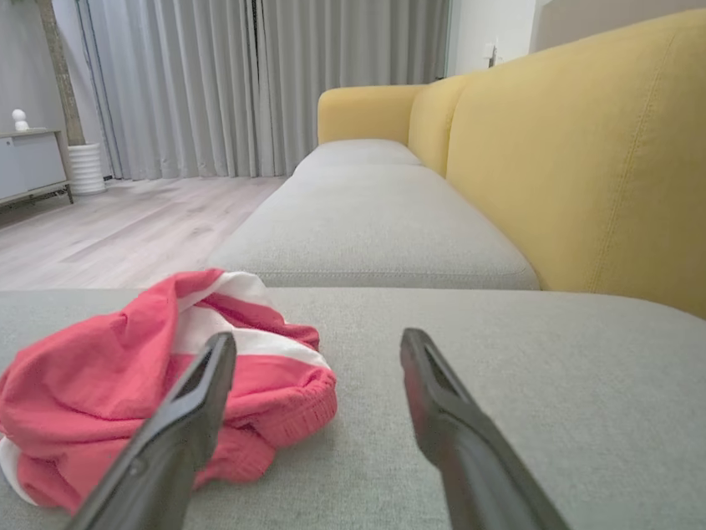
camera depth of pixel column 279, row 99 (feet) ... 11.6
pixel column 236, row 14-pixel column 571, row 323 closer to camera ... pixel column 571, row 323
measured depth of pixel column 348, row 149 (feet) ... 7.1
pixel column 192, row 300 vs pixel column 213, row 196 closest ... pixel column 192, row 300
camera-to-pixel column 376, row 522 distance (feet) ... 0.6
